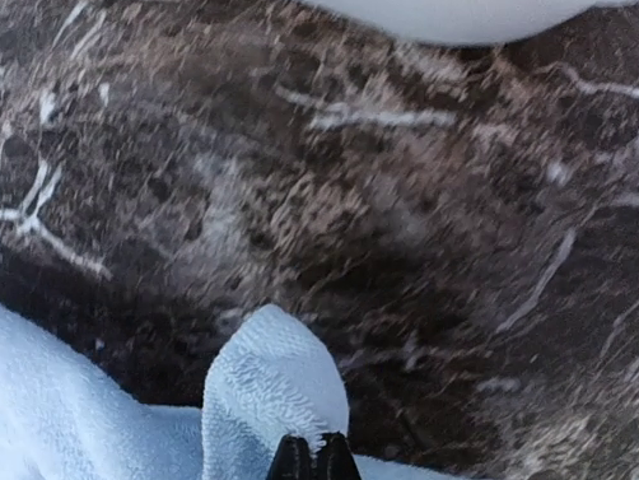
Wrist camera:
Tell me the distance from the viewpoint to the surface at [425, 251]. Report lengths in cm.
Roughly 13.4 cm.

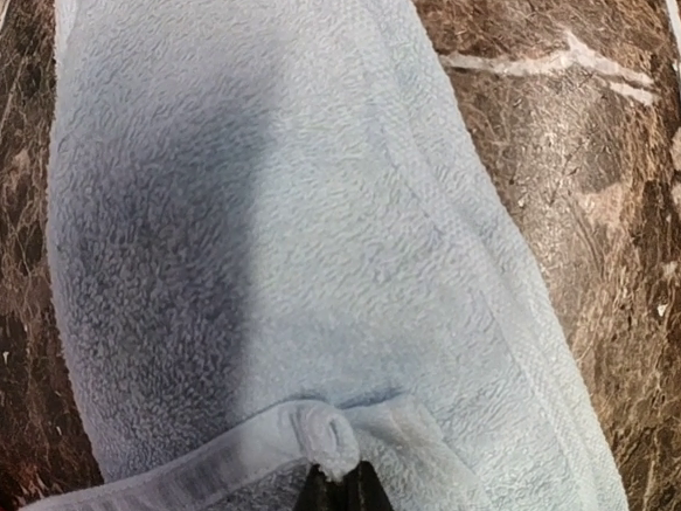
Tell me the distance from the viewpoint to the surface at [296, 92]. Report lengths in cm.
Roughly 8.3 cm.

